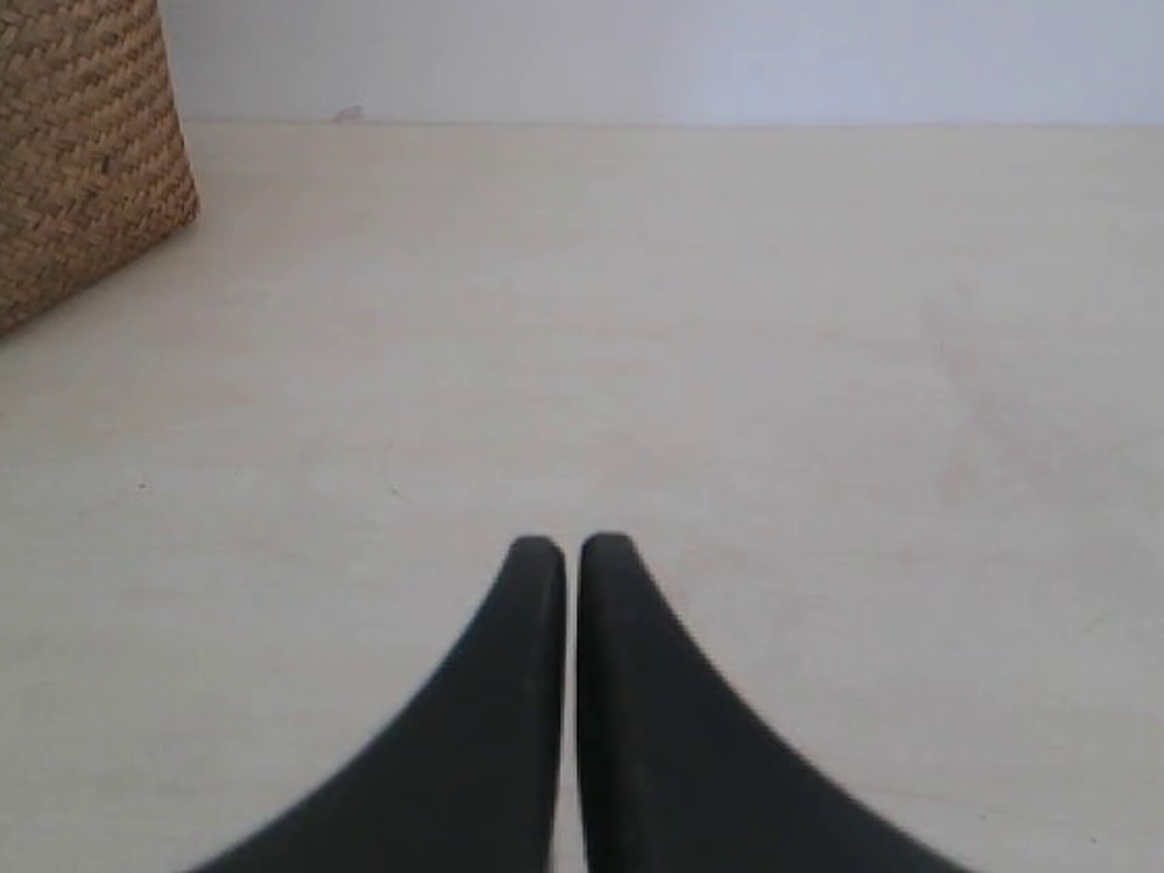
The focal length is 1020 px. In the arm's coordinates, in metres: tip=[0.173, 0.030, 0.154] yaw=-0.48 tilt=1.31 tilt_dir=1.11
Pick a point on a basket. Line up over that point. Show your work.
Basket: at (36, 110)
Going straight down, the gripper lands: below the image
Error right in the image ≈ -0.235 m
Error up in the image ≈ 0.340 m
Image right, in the arm's axes = (cos(yaw), sin(yaw)) = (cos(-0.48), sin(-0.48)) = (0.887, -0.462)
Image up, in the arm's axes = (-sin(yaw), cos(yaw)) = (0.462, 0.887)
Move = error right · image right + error up · image up = -0.235 · (0.887, -0.462) + 0.340 · (0.462, 0.887) = (-0.051, 0.410) m
Goal = tip + move = (0.173, 0.030) + (-0.051, 0.410) = (0.122, 0.440) m
Length of the move = √((-0.051)² + 0.410²) = 0.413 m
Lined up before moving (within 0.02 m)? 0.413 ≥ 0.02, so no
